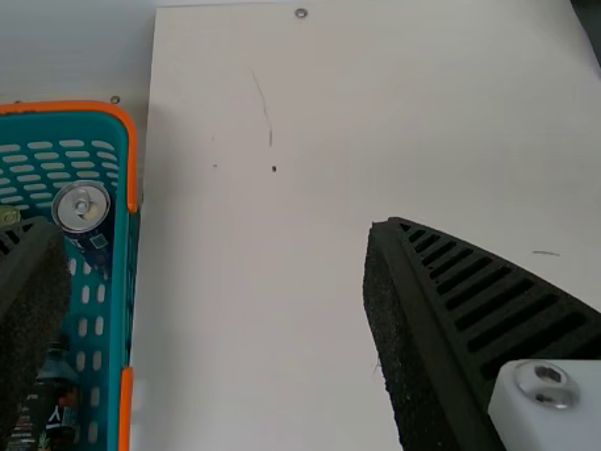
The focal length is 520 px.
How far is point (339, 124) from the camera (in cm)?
52.2
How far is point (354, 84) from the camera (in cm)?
54.4
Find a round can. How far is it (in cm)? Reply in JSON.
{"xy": [83, 205], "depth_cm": 47.4}
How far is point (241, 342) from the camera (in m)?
0.428
